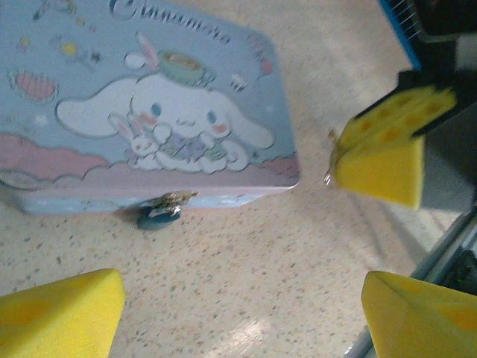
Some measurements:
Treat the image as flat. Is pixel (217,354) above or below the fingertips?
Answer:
In the image, pixel (217,354) is below the fingertips.
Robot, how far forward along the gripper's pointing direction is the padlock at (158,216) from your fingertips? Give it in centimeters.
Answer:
Approximately 9.0 centimeters.
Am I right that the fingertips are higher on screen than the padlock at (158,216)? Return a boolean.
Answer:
False.
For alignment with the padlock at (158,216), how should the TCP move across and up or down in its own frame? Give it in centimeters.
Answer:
Go 5.6 centimeters to the left and 3.6 centimeters down.
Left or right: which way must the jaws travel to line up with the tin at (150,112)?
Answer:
It's left for the tin at (150,112).
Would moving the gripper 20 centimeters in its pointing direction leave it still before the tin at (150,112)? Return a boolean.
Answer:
false
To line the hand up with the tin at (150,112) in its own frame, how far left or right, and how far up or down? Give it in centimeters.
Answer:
The alignment correction needed for the tin at (150,112) in gripper coordinates is 5.2 centimeters to the left and 3.3 centimeters up.
